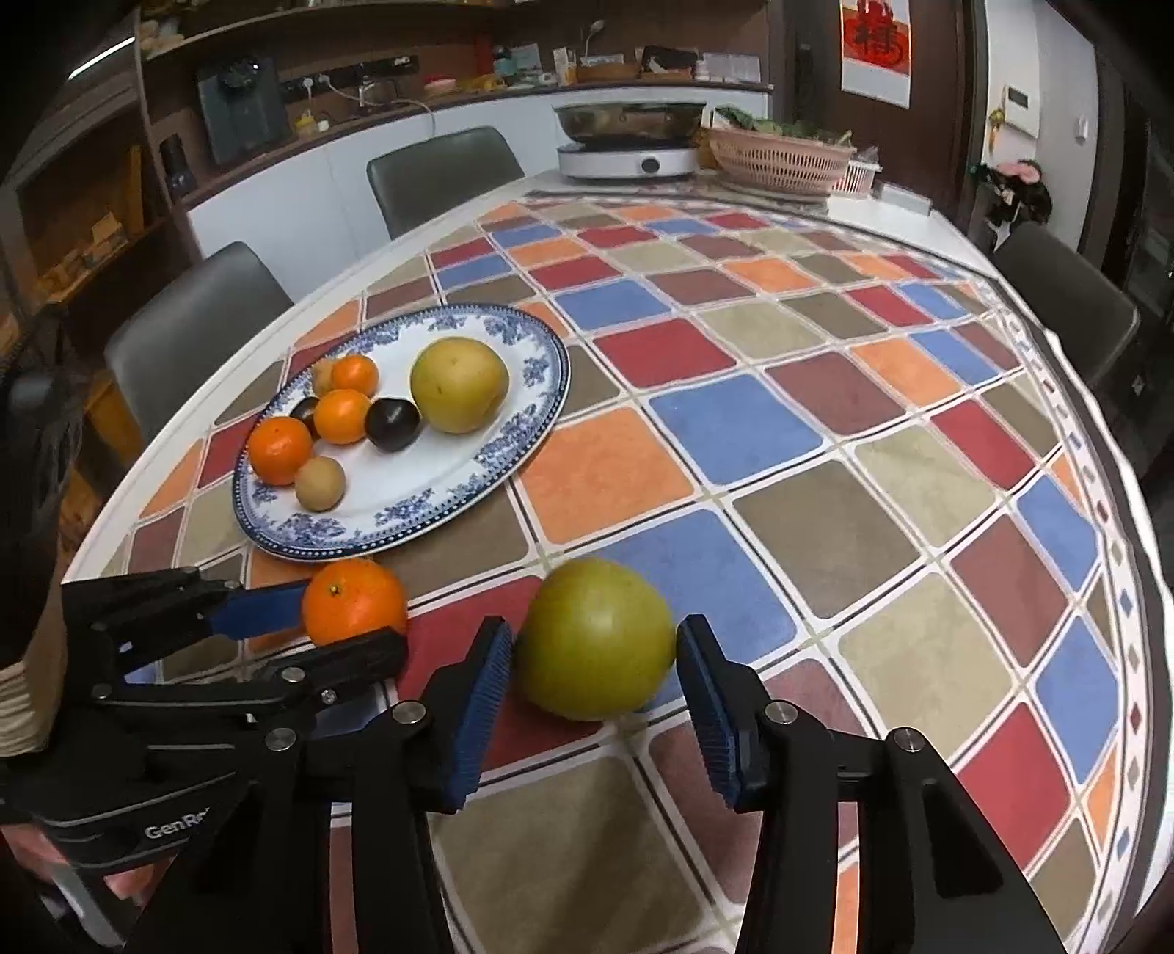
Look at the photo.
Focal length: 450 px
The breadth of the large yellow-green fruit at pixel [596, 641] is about 0.039 m.
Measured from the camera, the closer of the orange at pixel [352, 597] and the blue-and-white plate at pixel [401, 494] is the orange.
